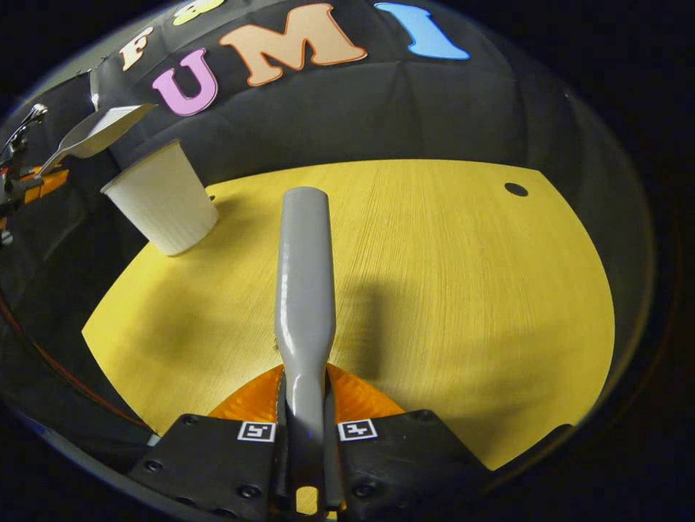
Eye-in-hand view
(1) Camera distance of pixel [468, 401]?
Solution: About 6.0 inches.
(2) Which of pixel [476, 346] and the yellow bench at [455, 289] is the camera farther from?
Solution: The yellow bench at [455, 289].
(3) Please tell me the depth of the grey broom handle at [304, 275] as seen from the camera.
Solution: About 4.6 inches.
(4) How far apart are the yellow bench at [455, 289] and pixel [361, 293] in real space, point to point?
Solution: About 4.2 inches.
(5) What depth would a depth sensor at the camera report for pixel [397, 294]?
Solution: About 9.7 inches.
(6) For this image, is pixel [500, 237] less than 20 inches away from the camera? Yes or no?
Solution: Yes.
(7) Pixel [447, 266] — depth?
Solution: About 10.3 inches.
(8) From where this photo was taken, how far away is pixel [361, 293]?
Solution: About 10.0 inches.
